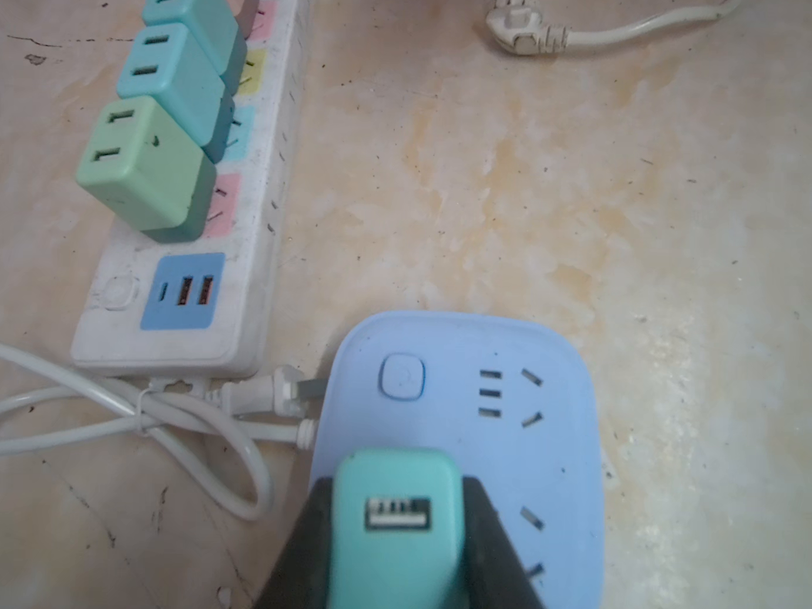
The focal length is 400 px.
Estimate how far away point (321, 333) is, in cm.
19.2
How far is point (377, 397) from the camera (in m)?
0.148
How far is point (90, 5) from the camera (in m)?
0.333
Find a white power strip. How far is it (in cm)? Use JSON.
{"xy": [203, 316], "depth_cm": 17.0}
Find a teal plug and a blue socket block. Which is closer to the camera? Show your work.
Teal plug: at (399, 585), depth ≈ 7.0 cm
Blue socket block: at (187, 0), depth ≈ 18.2 cm
Comparison: 7.0 < 18.2
Closer: teal plug
